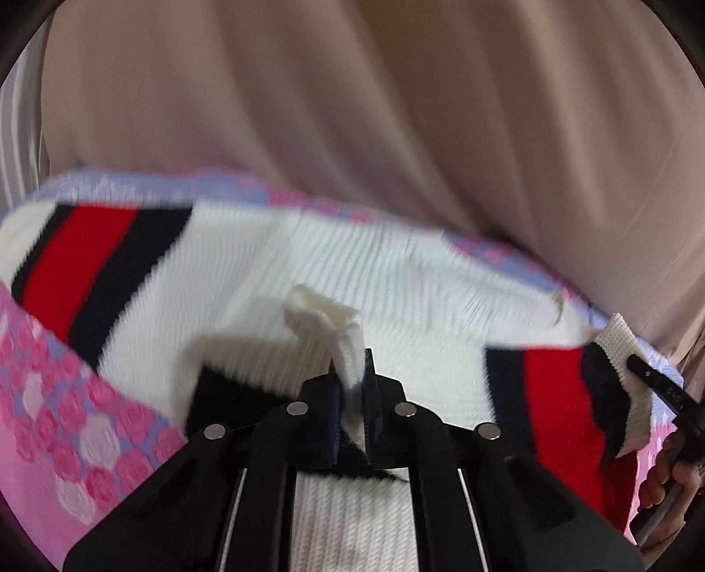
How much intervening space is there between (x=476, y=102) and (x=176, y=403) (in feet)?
0.994

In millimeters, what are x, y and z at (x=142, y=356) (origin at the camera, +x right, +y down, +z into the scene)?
(-125, 39, 120)

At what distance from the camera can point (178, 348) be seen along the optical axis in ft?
0.434

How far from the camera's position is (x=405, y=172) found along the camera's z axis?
26.4 cm

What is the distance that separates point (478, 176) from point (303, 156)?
191 mm

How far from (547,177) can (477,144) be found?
0.074 m

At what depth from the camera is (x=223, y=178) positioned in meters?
0.275

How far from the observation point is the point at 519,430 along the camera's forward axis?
154 mm

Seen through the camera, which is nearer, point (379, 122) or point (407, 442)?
point (407, 442)

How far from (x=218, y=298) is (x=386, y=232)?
13.9 cm

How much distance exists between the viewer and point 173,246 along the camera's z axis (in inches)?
6.54

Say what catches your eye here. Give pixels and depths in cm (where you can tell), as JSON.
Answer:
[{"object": "sweater", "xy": [273, 282], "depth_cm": 17.5}, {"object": "ribbed white cuff", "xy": [619, 339]}]

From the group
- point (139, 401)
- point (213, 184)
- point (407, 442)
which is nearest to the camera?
point (407, 442)

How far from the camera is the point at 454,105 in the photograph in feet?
0.597

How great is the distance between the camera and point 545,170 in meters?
0.182

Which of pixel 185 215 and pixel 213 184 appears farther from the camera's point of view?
pixel 213 184

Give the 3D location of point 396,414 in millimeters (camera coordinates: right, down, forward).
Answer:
(14, 39, 78)

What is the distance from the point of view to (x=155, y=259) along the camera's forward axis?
154mm
